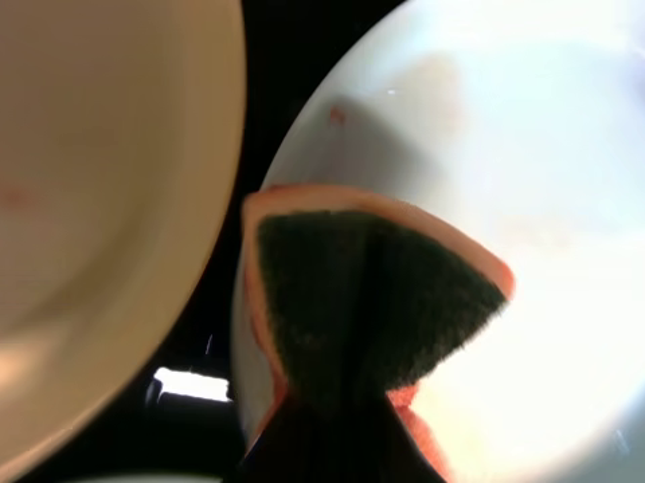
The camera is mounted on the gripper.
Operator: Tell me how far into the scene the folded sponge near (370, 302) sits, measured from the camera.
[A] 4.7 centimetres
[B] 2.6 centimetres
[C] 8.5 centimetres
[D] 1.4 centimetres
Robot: C
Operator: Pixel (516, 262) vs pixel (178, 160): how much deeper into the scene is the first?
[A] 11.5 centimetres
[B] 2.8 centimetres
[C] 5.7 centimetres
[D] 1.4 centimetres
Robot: B
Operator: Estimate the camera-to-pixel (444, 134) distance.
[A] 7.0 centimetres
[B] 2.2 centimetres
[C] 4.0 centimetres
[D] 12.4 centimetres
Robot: D
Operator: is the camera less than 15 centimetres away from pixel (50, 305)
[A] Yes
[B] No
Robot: A
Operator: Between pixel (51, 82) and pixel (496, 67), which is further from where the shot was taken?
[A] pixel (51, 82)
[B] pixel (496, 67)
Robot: B
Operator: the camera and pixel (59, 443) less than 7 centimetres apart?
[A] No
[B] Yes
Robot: A
